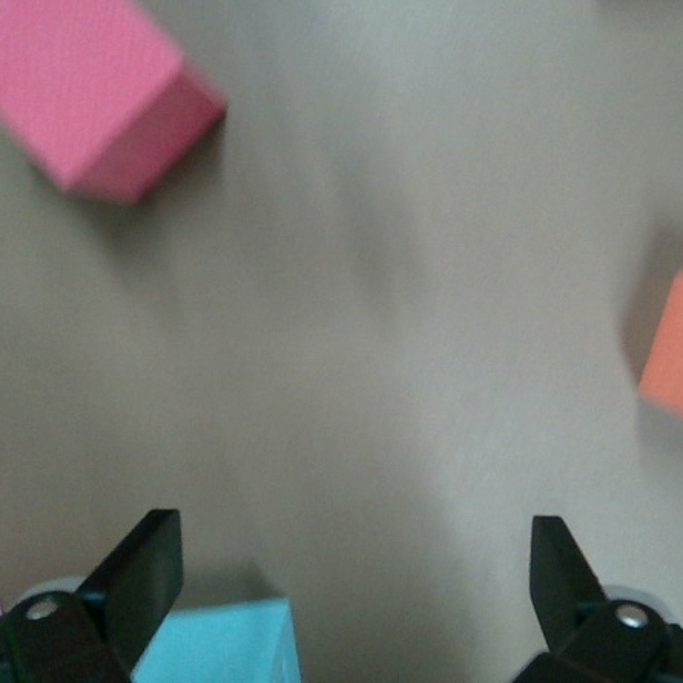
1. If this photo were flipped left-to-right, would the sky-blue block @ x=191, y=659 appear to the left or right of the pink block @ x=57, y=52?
Left.
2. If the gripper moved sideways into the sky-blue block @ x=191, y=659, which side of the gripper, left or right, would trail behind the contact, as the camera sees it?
Right.
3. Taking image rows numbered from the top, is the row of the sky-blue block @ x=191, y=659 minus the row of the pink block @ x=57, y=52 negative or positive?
Positive.
